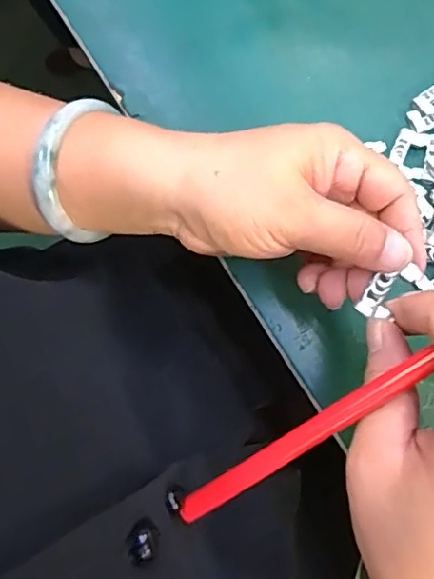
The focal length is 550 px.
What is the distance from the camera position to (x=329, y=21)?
12.70 inches

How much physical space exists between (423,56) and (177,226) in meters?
0.201

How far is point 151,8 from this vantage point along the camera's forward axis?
32.6 cm

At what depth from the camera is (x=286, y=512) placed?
328mm

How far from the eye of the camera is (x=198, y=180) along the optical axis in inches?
8.44

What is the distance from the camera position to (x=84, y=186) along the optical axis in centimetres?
24.1

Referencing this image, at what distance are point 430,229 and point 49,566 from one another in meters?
0.227

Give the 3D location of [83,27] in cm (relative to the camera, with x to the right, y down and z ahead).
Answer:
(-8.3, -16.5, 32.5)

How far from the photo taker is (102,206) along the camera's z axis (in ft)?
0.823

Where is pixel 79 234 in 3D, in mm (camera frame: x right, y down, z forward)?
(-63, -29, 266)

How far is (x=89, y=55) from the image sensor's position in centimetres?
32.5

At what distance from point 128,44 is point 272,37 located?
0.091 meters

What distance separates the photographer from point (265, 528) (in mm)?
294

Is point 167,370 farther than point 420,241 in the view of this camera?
Yes

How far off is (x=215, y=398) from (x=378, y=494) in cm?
12.2

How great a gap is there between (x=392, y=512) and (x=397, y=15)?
0.944ft

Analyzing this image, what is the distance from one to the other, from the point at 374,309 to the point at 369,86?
16.0 cm

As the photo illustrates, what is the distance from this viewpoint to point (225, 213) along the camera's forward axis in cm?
21.5

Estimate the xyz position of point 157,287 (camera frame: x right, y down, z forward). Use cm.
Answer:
(-3.3, -0.6, 33.7)
